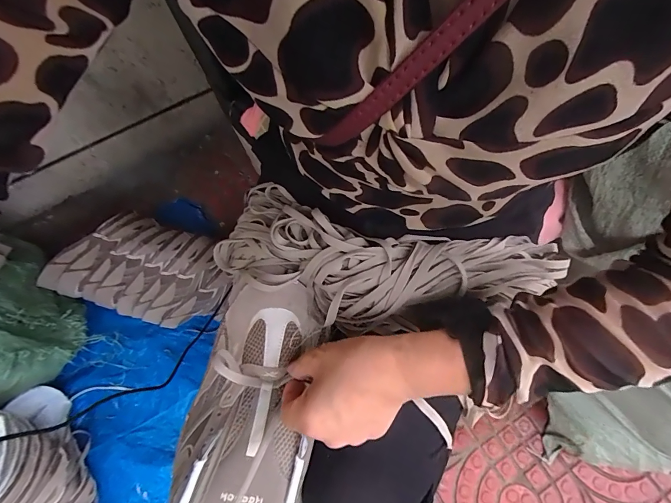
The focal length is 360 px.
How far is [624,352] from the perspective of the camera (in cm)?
20.4

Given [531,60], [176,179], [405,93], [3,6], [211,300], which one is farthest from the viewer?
[176,179]

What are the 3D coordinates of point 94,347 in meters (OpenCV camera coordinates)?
(-0.549, 0.220, 0.823)

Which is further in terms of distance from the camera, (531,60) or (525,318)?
(525,318)

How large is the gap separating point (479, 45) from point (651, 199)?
44.1 centimetres

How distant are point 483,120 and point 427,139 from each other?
0.091ft

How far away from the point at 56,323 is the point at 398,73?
872 millimetres

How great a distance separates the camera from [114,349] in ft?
2.753

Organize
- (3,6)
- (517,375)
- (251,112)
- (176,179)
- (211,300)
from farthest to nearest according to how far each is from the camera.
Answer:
(176,179) → (211,300) → (251,112) → (517,375) → (3,6)

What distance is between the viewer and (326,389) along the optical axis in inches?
10.14

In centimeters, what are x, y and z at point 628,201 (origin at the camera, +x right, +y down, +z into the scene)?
(38.3, -6.5, 47.1)

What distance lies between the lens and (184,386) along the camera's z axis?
32.33 inches

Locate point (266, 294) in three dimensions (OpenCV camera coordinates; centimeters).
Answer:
(-6.4, 4.0, 33.4)

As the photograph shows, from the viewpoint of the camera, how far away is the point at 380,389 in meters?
0.251

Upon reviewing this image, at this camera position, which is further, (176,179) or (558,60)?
(176,179)

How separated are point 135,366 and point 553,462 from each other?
0.923 m

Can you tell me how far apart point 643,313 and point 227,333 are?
32.3cm

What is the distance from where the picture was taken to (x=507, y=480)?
0.725 metres

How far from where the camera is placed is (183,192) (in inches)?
39.65

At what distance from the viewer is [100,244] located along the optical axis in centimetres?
78.3

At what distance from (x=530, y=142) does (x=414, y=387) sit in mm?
171

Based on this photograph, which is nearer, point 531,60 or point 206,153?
point 531,60

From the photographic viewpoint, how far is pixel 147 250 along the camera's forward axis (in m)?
0.760
